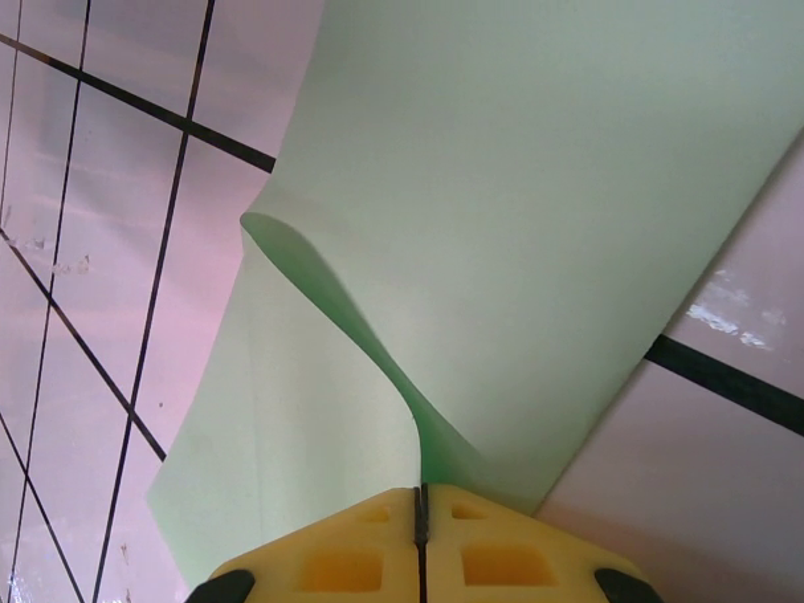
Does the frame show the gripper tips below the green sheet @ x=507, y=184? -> Yes
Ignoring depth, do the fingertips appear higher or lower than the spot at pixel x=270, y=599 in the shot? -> Higher
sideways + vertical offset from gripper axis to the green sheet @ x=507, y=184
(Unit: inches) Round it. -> Right by 1 inch, up by 2 inches
